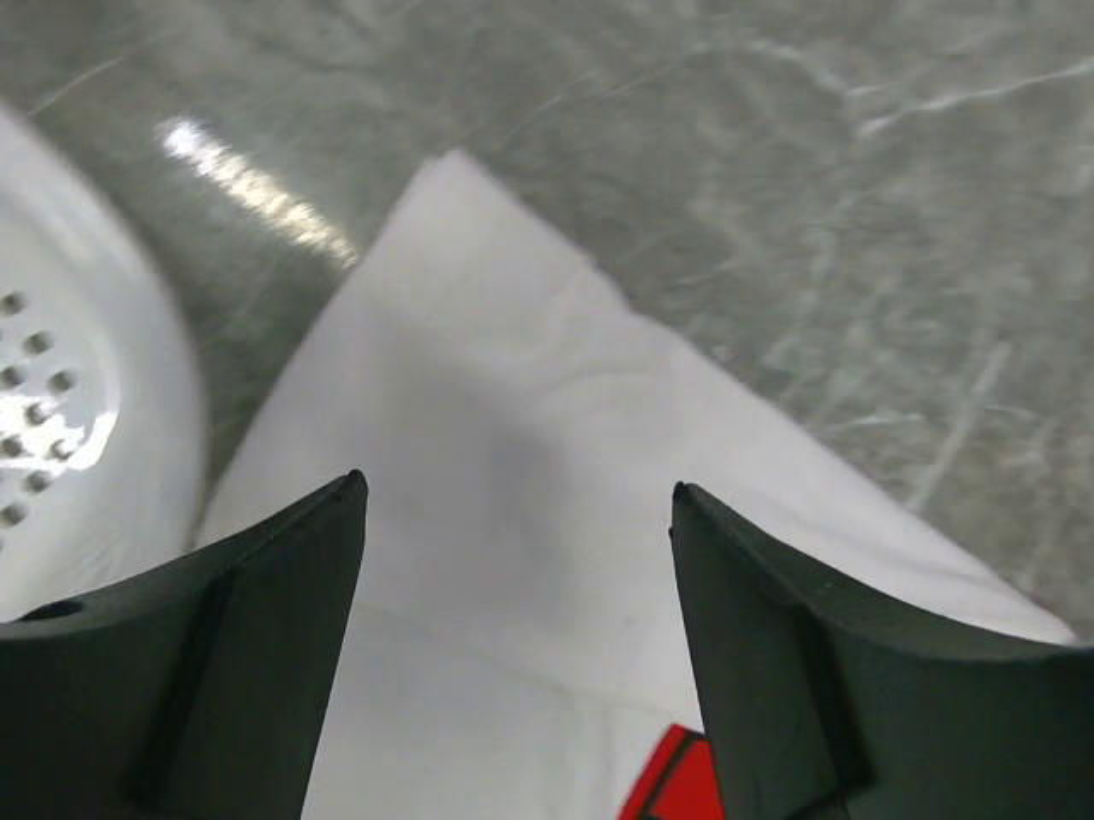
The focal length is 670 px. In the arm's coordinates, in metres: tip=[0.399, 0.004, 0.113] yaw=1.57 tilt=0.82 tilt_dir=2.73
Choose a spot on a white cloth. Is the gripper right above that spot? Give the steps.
White cloth: at (522, 419)
Going straight down, the gripper lands at: (421, 424)
Gap right in the image ≈ 0.038 m
Gap up in the image ≈ 0.000 m
Image right, in the arm's axes = (cos(yaw), sin(yaw)) = (cos(1.57), sin(1.57)) = (0.001, 1.000)
Image up, in the arm's axes = (-sin(yaw), cos(yaw)) = (-1.000, 0.001)
Move = gap right × image right + gap up × image up = 0.038 × (0.001, 1.000) + 0.000 × (-1.000, 0.001) = (0.000, 0.038) m
Goal = tip + move = (0.399, 0.004) + (0.000, 0.038) = (0.399, 0.042) m
Length of the move = √(0.000² + 0.038²) = 0.038 m
Lined up (within 0.02 m)? 0.038 ≥ 0.02, so no
